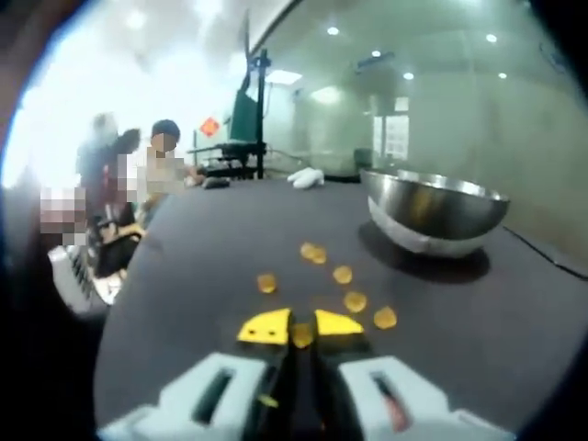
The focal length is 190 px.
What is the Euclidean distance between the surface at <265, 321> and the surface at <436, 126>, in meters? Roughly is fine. 0.66 m
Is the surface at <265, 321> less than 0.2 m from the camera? yes
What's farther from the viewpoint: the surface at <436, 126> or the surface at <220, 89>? the surface at <220, 89>
